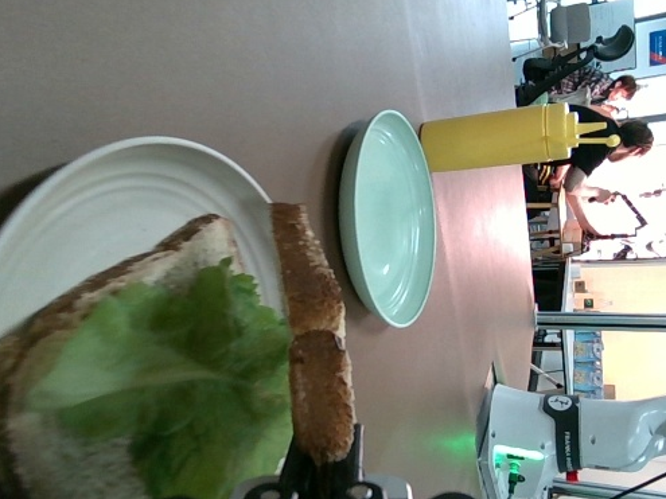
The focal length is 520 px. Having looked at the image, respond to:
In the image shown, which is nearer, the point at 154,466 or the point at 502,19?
the point at 154,466

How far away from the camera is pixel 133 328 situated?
22.6 cm

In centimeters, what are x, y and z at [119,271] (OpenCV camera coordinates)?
(-9.5, 1.0, 23.6)

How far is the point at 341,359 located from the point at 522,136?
52.0 centimetres

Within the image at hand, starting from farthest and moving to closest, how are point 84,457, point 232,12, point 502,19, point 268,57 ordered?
1. point 502,19
2. point 268,57
3. point 232,12
4. point 84,457

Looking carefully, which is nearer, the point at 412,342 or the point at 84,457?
the point at 84,457

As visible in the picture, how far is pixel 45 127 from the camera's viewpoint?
220mm

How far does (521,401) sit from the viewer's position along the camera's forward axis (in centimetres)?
89.1

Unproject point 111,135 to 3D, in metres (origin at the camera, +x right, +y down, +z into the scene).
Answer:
(-0.103, -0.053, 0.248)

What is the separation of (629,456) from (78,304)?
866mm

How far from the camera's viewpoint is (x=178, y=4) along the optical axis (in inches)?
11.39

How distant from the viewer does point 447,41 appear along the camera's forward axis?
0.78 m

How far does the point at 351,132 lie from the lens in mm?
474

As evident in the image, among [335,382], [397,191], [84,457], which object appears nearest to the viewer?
[335,382]

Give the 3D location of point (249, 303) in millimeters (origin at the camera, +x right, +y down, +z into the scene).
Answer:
(-39, 25, 248)

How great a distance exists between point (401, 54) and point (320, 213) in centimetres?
28.2

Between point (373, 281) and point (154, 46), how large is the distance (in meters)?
0.28

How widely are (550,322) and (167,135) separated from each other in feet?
5.43

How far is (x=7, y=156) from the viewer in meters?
0.21

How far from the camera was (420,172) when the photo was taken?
56.8cm

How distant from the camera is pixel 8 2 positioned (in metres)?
0.21

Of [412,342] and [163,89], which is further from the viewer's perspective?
[412,342]

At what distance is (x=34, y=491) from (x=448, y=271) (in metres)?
0.61
